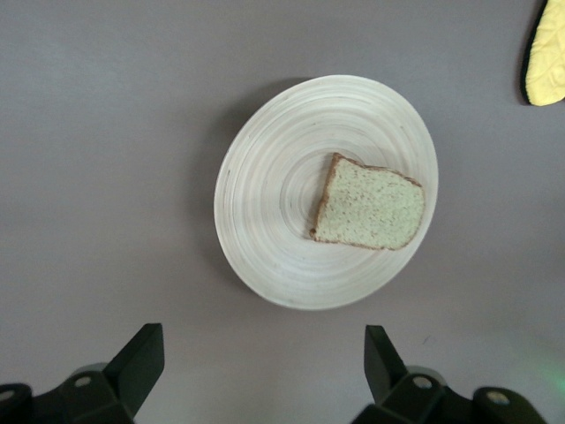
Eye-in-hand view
[request] In the left-right direction, how far is the bread at (372, 205) from the fingers? Use mm.
[reply] right by 126 mm
[request] For this frame, decide whether the end effector is aligned with the plate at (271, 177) to within 50 mm.
[reply] no
[request] if the hand moves 600 mm straight ahead, does it still fall short of the bread at (372, 205)
[reply] no
[request] How far ahead of the fingertips, in the direction they point, is the plate? Use mm.
[reply] 269 mm
